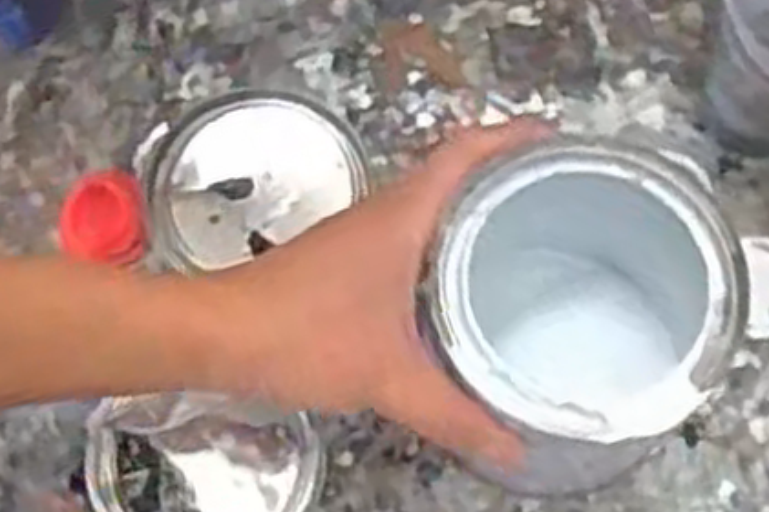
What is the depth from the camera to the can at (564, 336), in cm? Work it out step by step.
Opposite edges: (564, 135), (564, 494)
Actual span parallel to the image plane ≈ 13.9 cm
Span in the image = 494 − 135 = 359 px
Focal length ≈ 1330 px
Distance from the camera = focal length × actual span ÷ span in the image = 1330 × 13.9 ÷ 359 = 51.5 cm
